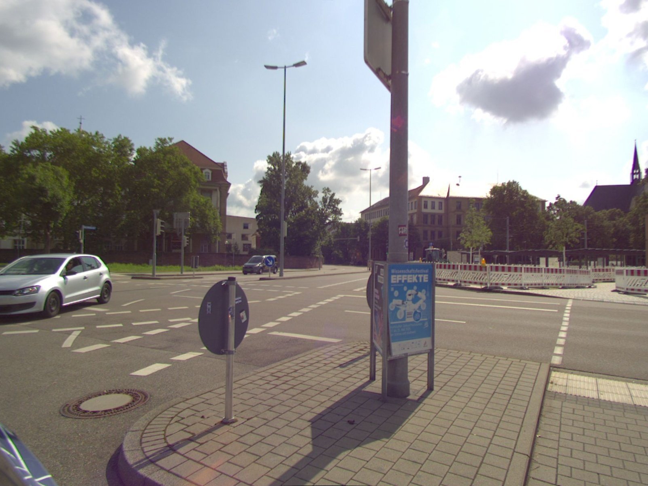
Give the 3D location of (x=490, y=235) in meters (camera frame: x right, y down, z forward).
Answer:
(14.44, -0.65, 34.83)

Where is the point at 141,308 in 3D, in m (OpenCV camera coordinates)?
(-4.91, 1.71, 10.96)

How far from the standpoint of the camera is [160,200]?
56053 mm

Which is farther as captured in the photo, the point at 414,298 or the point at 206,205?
the point at 206,205

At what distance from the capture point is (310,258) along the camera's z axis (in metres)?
78.2

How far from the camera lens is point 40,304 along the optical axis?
9295 mm

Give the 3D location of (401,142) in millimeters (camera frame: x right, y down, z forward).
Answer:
(745, -938, 3860)

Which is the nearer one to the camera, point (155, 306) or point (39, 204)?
point (155, 306)

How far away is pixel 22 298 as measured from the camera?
29.7ft

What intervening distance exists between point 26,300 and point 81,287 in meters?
1.48

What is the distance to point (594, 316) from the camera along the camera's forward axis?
9.66 meters

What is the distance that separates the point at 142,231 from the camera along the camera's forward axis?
66310 millimetres

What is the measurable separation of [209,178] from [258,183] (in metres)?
9.24

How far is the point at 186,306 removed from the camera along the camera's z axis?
11402 mm

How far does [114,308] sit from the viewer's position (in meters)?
11.1

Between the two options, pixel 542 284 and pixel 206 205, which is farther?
pixel 206 205

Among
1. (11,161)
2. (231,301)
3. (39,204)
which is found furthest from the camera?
(11,161)

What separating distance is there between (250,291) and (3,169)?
5905cm

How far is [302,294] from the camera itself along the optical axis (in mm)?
14658

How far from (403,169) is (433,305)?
331 inches

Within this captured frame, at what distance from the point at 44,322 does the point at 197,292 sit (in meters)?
6.65

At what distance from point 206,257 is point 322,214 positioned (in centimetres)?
2531

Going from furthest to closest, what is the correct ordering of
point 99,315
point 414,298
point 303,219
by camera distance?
1. point 303,219
2. point 414,298
3. point 99,315
